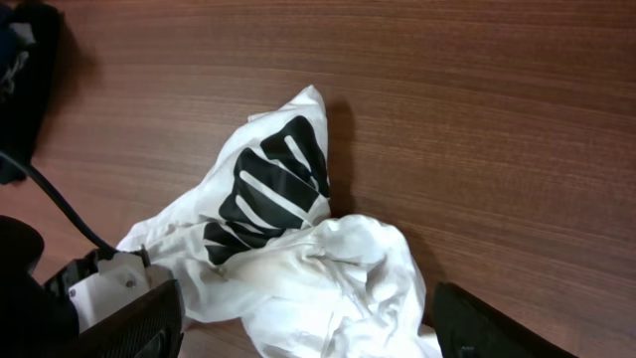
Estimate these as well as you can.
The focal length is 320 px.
Along the camera's viewing axis, the white garment at <314, 276> is 270 mm out.
